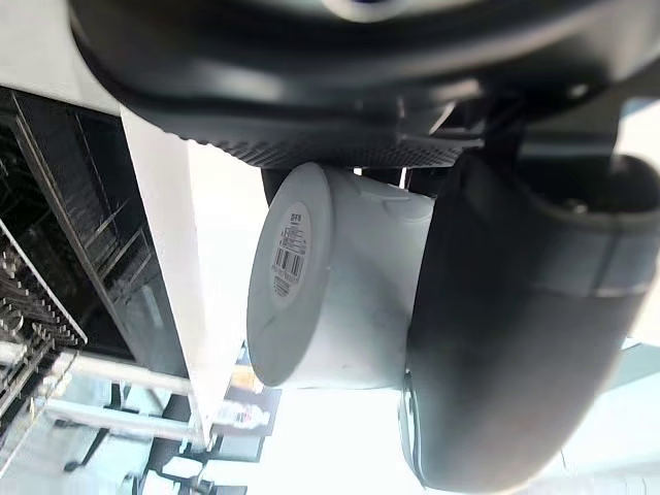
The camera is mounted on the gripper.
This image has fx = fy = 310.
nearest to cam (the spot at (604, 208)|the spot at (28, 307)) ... The spot at (604, 208)
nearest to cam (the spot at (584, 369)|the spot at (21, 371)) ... The spot at (584, 369)
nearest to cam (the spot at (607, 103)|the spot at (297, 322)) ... The spot at (607, 103)
